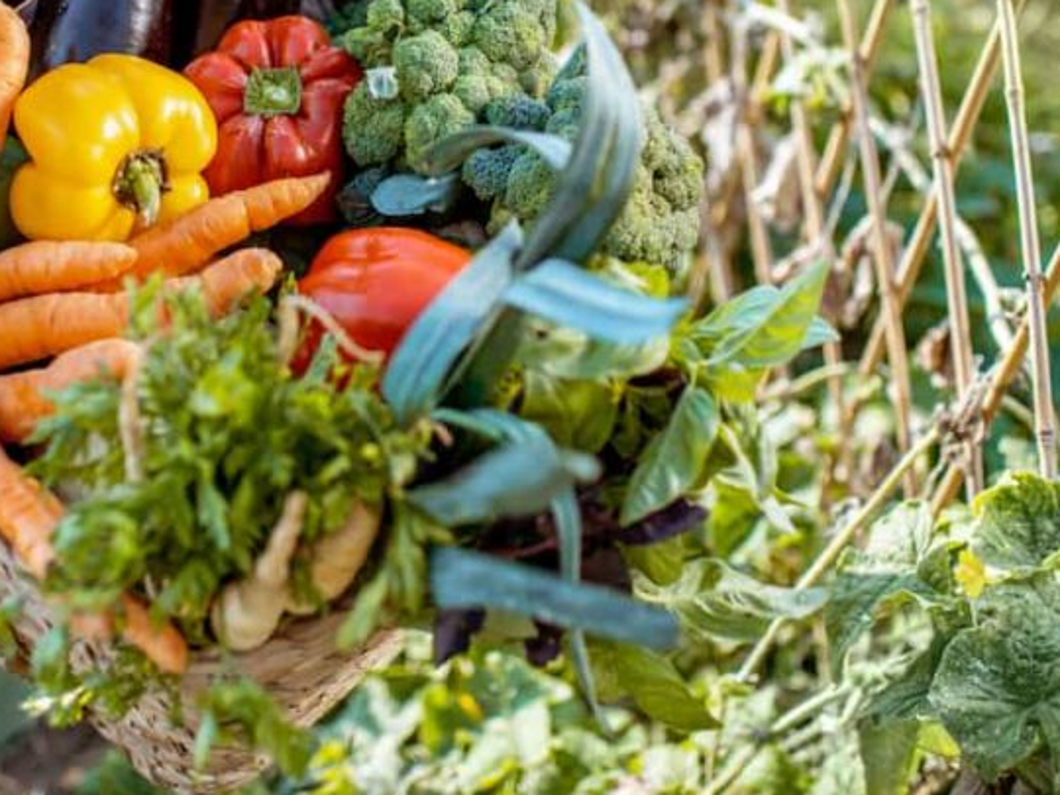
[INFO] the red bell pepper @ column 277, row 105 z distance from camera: 1192 mm
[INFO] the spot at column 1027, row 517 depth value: 1198 mm
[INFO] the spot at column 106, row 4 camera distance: 1211 mm
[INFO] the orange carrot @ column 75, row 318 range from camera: 1065 mm
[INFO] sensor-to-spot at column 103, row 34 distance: 1207 mm
